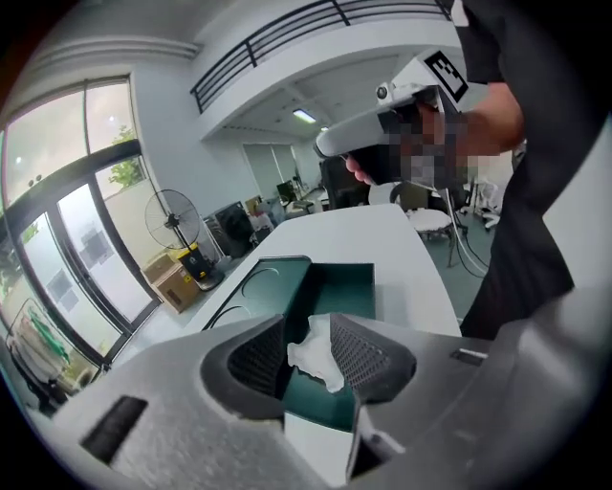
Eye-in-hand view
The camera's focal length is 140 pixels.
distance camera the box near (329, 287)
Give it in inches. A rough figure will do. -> About 12 inches.
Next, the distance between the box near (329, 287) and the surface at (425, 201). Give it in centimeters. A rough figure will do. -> Best guess: 141 centimeters.
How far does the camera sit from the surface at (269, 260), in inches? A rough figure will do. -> 13 inches.
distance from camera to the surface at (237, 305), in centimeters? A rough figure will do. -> Somewhere near 23 centimeters.
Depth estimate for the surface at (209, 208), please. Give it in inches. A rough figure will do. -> Roughly 102 inches.
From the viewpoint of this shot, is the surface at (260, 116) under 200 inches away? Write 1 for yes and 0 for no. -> 1
